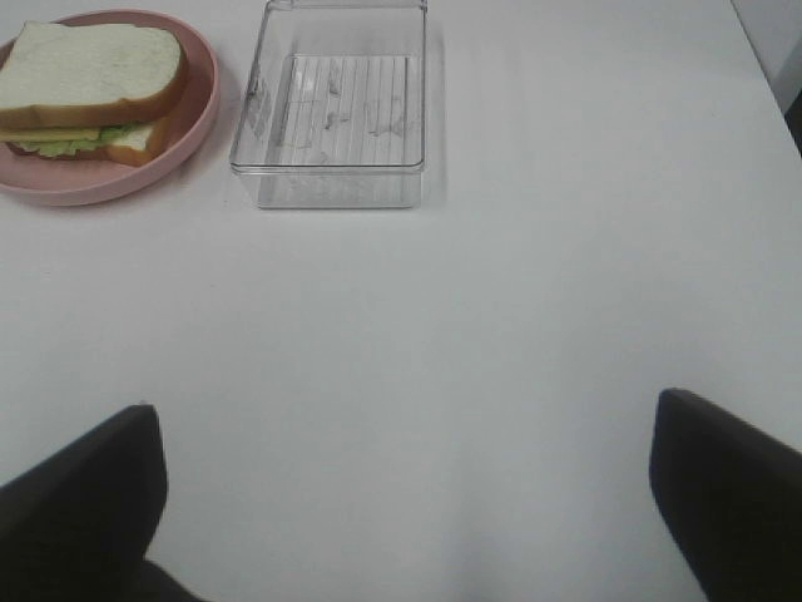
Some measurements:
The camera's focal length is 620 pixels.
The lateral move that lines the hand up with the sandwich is 8.6 in left.
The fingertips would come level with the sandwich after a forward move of 15.1 in.
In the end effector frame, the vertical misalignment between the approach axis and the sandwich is 1.4 in up.
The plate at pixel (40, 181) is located 17.5 in from the end effector's fingertips.
